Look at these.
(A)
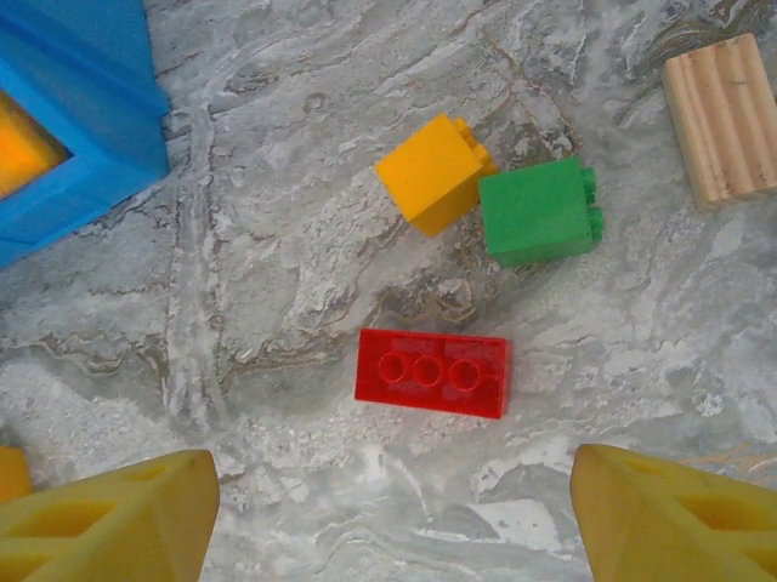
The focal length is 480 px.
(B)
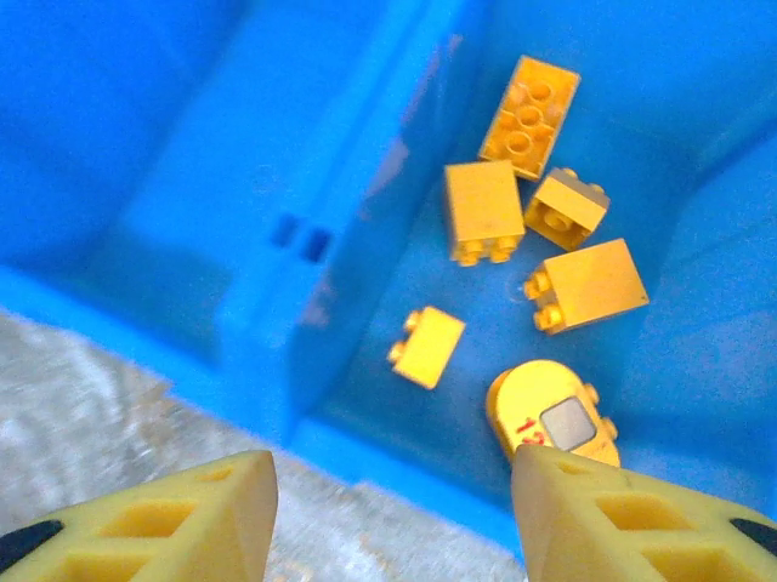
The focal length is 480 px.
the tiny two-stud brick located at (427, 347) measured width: 2.0cm.
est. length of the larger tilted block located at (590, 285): 4.7cm.
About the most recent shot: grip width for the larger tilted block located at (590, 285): 3.2cm.
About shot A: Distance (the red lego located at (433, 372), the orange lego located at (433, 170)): 8.6cm.
